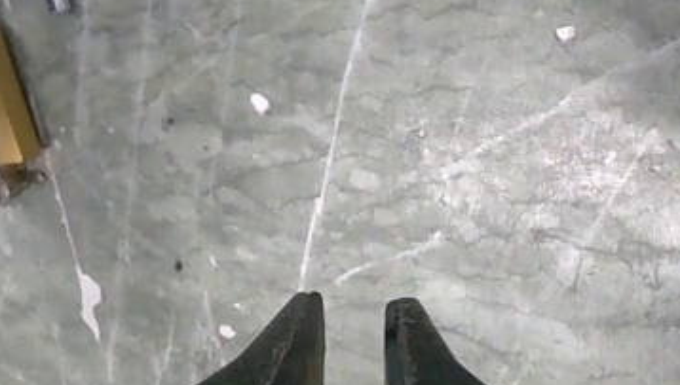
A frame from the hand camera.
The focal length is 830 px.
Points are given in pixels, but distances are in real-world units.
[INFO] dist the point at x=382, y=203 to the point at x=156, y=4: 93 millimetres.
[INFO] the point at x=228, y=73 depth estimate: 246 millimetres.
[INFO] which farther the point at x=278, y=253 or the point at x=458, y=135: The point at x=278, y=253.
